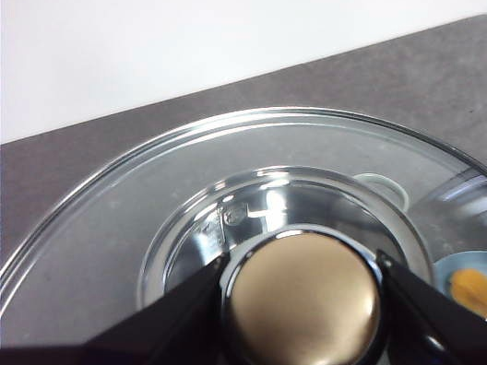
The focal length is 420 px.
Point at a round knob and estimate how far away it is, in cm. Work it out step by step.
Location: (304, 299)
Edges: (229, 308), (378, 308)
Apparent size = 378 − 229 = 149 px
Actual size ≈ 3.6 cm
Depth = focal length × actual size ÷ apparent size = 420 × 3.6 ÷ 149 = 10.1 cm
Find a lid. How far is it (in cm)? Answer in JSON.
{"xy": [201, 193], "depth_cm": 18.7}
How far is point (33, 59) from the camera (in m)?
0.60
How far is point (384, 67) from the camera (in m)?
0.83
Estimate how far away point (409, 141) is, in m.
0.20
